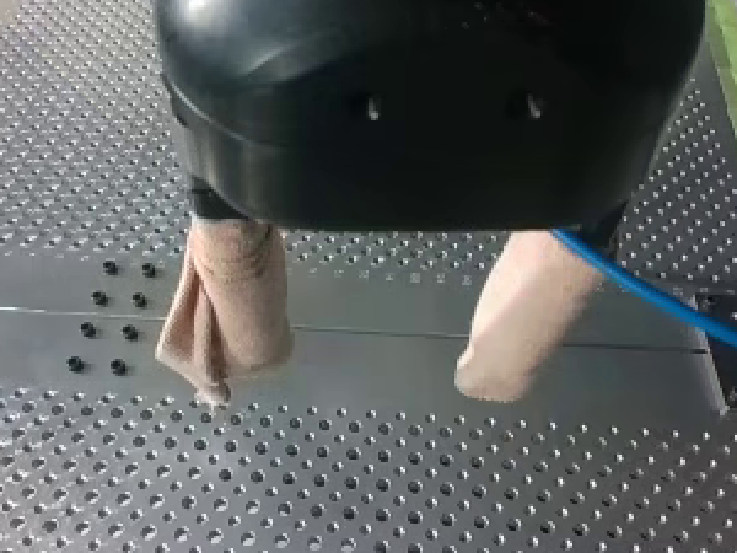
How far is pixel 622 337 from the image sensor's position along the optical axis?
21.58 inches

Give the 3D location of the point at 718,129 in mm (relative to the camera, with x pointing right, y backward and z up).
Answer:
(323, -707, 136)

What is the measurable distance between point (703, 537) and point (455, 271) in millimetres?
247

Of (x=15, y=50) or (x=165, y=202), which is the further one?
(x=15, y=50)

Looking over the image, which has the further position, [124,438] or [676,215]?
[676,215]

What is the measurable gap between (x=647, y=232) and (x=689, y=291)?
64 millimetres

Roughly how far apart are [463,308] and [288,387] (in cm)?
14.5

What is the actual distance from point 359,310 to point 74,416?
0.21 metres

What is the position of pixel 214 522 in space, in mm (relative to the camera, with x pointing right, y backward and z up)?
(-93, -446, -149)

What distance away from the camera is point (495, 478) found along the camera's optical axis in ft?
1.56

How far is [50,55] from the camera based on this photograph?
0.76 metres

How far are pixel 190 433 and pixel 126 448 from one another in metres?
0.04

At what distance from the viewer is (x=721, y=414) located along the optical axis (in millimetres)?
509

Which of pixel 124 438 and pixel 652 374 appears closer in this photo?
pixel 124 438

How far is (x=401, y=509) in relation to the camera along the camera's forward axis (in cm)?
45.6

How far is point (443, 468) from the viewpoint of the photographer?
47.5 cm

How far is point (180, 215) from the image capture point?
61.6cm

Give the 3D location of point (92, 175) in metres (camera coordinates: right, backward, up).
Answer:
(-0.239, -0.644, 0.087)

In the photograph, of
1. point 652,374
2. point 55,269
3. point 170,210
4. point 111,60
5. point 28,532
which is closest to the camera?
point 28,532

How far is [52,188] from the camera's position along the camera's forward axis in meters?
0.63

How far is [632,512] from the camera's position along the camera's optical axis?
46.1 cm

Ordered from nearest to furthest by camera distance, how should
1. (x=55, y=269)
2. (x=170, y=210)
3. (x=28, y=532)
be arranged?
(x=28, y=532)
(x=55, y=269)
(x=170, y=210)

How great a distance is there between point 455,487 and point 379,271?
18.5 centimetres
